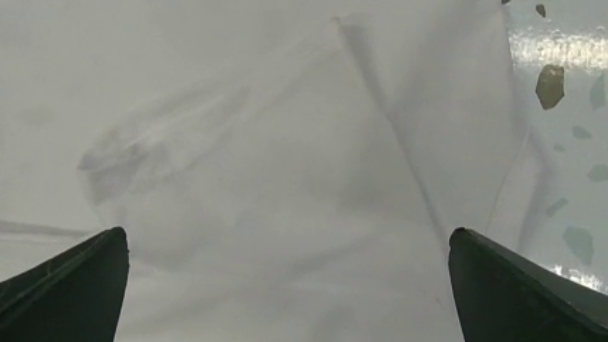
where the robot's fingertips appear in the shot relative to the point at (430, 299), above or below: above
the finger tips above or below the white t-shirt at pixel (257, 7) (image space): below
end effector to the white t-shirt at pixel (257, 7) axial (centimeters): 16.0
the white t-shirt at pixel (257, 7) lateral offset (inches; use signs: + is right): -0.6
